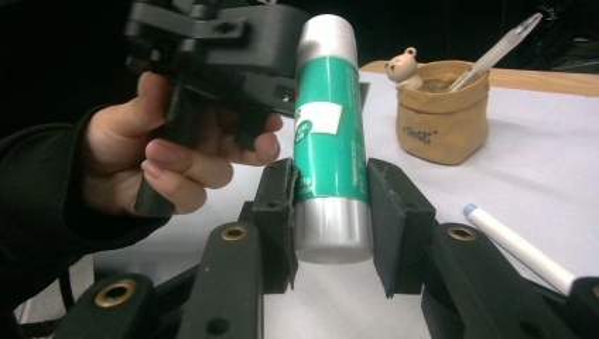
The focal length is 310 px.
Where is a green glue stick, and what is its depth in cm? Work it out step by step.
Pixel: (328, 134)
Edge pixels: (294, 141), (362, 137)
Size in the image = √((362 − 294)² + (141 − 137)²) = 68 px
Real size ≈ 2.0 cm
Distance from the camera = focal length × real size ÷ size in the image = 310 × 2.0 ÷ 68 = 9.1 cm
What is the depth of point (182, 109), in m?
0.176
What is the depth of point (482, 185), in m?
0.260
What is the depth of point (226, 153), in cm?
20.9
